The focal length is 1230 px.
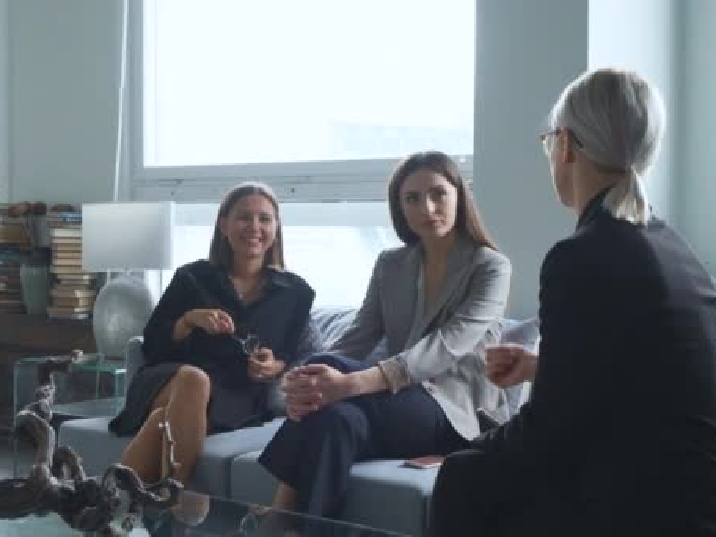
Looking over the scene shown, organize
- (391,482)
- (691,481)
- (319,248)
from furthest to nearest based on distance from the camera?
(319,248), (391,482), (691,481)

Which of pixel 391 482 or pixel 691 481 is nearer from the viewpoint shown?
pixel 691 481

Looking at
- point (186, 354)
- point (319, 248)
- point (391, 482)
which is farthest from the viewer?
point (319, 248)

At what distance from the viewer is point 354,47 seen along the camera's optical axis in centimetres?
538

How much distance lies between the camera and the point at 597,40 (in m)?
4.21

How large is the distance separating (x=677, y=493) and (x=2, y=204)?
504 centimetres

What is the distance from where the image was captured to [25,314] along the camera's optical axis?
248 inches

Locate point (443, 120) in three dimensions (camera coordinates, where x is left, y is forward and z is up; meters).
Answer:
(-0.35, 5.04, 0.61)

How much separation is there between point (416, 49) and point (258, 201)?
3.85ft

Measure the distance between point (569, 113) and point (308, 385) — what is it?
1455 millimetres

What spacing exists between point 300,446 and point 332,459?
0.10 metres

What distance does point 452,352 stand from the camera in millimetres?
3654

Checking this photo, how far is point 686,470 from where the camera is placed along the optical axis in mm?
2113

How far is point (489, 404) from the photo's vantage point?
3716 millimetres

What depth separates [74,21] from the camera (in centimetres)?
636

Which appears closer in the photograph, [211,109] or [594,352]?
[594,352]

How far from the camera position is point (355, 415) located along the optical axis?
11.7 feet

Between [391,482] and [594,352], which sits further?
[391,482]

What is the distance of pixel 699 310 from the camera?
85.8 inches

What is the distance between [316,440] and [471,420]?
511 millimetres

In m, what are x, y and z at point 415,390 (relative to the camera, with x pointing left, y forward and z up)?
(-0.17, 3.68, -0.36)

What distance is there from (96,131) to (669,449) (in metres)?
4.67

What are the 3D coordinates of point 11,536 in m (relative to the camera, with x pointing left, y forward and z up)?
(0.81, 2.84, -0.62)
